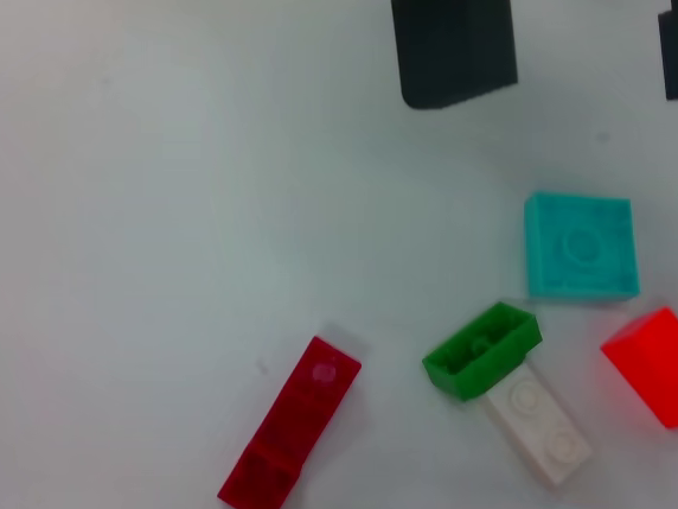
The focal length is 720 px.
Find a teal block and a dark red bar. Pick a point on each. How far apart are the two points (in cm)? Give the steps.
Teal block: at (577, 246), depth ≈ 22.2 cm
Dark red bar: at (290, 430), depth ≈ 19.2 cm
Offset across the image ≈ 9.9 cm
Depth offset = 22.2 - 19.2 = 3.0 cm
Distance = √(offset across the image² + depth offset²) = √(9.9² + 3.0²) = 10.3 cm
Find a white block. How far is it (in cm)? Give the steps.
Location: (538, 425)
Opposite edges: (502, 381), (574, 470)
Apparent size = √((574 - 502)² + (470 - 381)²) = 114 px
Actual size ≈ 3.1 cm
Depth = focal length × actual size / apparent size = 720 × 3.1 / 114 = 19.6 cm
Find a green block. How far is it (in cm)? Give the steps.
Location: (483, 349)
Opposite edges: (438, 386), (533, 315)
Apparent size = √((533 - 438)² + (386 - 315)²) = 119 px
Actual size ≈ 3.4 cm
Depth = focal length × actual size / apparent size = 720 × 3.4 / 119 = 20.6 cm
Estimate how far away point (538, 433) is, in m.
0.204
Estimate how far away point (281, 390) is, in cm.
19.5
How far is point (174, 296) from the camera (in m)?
0.206
